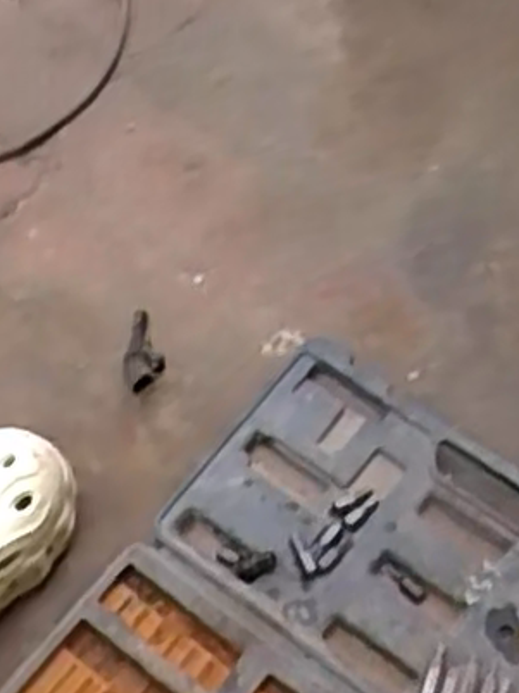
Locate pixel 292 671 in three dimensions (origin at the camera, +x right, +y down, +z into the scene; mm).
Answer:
(21, 206, 712)

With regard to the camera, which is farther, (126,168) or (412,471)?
(126,168)

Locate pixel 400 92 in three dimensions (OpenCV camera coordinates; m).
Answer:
(0.117, -0.212, 0.985)

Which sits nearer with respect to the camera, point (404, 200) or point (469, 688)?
point (469, 688)

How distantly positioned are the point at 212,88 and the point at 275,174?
0.105 metres

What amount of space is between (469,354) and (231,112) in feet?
0.946

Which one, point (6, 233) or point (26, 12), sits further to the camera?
point (26, 12)

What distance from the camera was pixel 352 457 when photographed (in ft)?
2.597

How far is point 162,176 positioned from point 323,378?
0.755 feet

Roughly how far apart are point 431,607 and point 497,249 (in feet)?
0.993

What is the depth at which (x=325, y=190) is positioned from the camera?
93.0cm

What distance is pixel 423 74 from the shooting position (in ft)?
3.263

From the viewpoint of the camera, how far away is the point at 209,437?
799mm

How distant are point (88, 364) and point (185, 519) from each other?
0.490 ft

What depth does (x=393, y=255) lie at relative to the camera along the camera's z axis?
0.899 m

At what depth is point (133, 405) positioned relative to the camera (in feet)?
2.715

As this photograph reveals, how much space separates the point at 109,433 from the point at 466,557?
0.265 metres

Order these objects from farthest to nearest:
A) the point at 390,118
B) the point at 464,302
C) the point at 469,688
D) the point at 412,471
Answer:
the point at 390,118, the point at 464,302, the point at 412,471, the point at 469,688

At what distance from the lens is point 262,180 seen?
932 mm

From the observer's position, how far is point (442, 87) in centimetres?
98.7

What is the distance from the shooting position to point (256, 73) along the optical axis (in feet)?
3.255

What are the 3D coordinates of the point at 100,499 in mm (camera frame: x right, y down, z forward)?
(-113, 109, 799)

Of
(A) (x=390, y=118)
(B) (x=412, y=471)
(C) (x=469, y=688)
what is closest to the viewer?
(C) (x=469, y=688)
